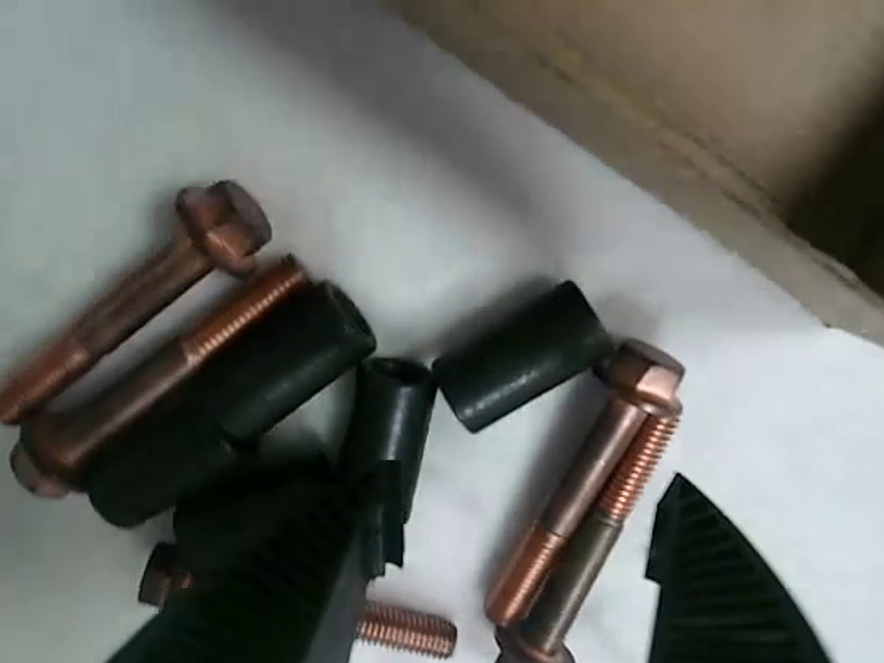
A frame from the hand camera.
From the image, estimate how long the shorter sleeve at column 523, row 355 really is.
Roughly 0.033 metres.
Let's figure out how wide the shorter sleeve at column 523, row 355 is.
Roughly 0.017 metres.
what is distance of the shorter sleeve at column 523, row 355 to the camera
Roughly 0.137 metres.
From the shorter sleeve at column 523, row 355, how far is the copper-coloured bolts at column 581, row 480?
Roughly 0.033 metres.
If I'm looking through this camera, how far away is the copper-coloured bolts at column 581, row 480?
Roughly 0.153 metres.
